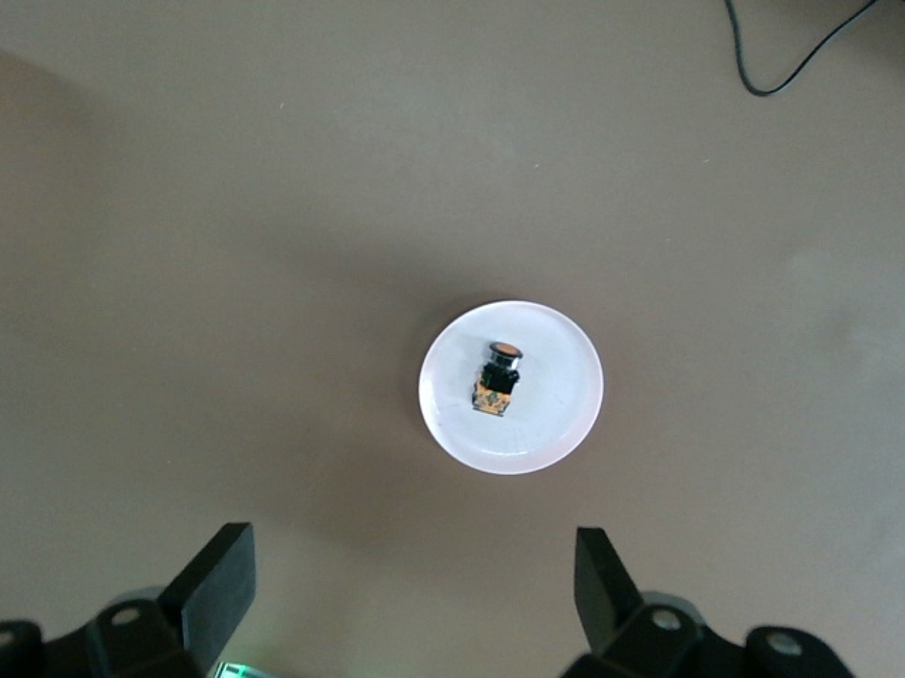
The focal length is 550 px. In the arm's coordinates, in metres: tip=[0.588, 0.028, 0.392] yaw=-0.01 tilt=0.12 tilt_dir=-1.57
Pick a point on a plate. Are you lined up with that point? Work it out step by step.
Plate: pixel (552, 413)
Spot straight below the gripper: (440, 307)
Offset right in the image ≈ 0.115 m
Offset up in the image ≈ -0.114 m
Image right, in the arm's axes = (cos(yaw), sin(yaw)) = (cos(-0.01), sin(-0.01)) = (1.000, -0.010)
Image up, in the arm's axes = (-sin(yaw), cos(yaw)) = (0.010, 1.000)
Move = offset right × image right + offset up × image up = 0.115 × (1.000, -0.010) + (-0.114) × (0.010, 1.000) = (0.114, -0.115) m
Target = tip + move = (0.588, 0.028) + (0.114, -0.115) = (0.702, -0.087) m
Distance to move = √(0.114² + (-0.115)²) = 0.162 m
Lined up (within 0.02 m)? 0.162 ≥ 0.02, so no
